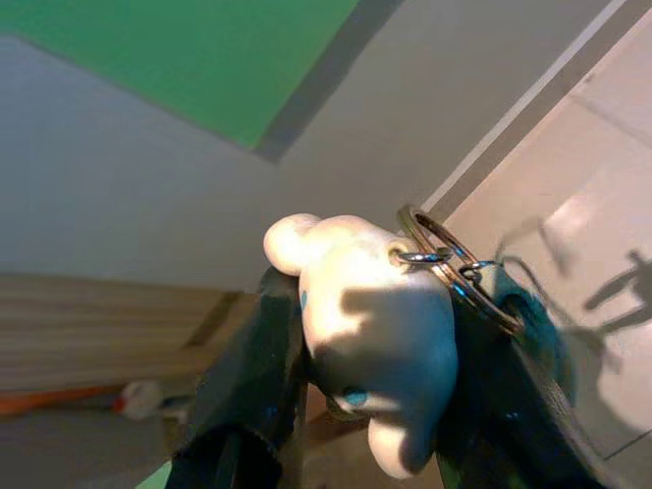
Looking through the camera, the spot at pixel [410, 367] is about 0.06 meters away.
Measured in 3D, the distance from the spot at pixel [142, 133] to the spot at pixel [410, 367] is 0.49 meters.
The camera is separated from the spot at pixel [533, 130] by 0.89 meters.
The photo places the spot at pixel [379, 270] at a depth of 0.07 meters.
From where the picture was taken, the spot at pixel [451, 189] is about 0.90 meters away.
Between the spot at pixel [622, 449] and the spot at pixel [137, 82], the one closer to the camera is the spot at pixel [137, 82].
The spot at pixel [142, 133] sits 0.48 meters from the camera.
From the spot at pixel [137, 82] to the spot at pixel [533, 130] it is 0.79 meters.
